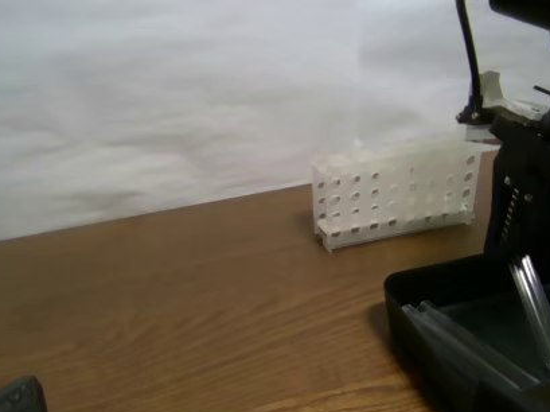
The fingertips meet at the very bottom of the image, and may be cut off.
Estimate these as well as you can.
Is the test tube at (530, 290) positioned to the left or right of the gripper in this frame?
right
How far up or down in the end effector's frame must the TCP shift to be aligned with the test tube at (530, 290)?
down 9.8 cm
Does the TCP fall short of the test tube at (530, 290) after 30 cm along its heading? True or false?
false
